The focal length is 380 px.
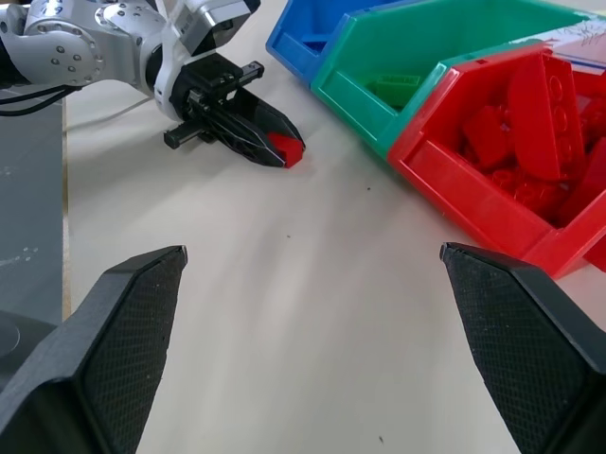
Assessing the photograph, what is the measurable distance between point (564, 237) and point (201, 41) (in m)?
0.249

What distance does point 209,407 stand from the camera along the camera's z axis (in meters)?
0.170

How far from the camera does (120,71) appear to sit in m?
0.311

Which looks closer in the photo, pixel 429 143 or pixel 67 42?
pixel 429 143

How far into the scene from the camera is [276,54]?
14.90 inches

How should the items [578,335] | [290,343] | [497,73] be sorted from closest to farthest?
[578,335]
[290,343]
[497,73]

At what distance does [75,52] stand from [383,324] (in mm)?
294

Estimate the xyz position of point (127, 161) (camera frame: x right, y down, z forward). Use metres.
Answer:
(-0.144, -0.054, 0.316)

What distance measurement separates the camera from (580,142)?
0.645 feet

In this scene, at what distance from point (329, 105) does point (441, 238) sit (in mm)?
144

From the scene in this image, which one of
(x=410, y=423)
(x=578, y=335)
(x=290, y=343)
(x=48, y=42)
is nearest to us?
(x=578, y=335)

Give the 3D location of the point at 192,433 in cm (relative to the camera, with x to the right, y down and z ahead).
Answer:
(-4.6, 9.1, 16.3)

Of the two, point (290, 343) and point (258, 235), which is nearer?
point (290, 343)

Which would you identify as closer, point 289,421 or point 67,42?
point 289,421

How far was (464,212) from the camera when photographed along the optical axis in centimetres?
20.9

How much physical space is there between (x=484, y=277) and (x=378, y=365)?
4.31 inches

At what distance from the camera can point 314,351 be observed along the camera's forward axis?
18.5cm

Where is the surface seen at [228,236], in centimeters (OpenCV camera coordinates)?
(-4.5, 0.8, 24.6)

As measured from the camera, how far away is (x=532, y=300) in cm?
6.8

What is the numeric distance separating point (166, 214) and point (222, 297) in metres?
0.088

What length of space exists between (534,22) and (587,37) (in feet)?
0.226

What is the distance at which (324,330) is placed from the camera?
0.633ft

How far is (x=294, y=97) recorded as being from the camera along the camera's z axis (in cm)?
37.3
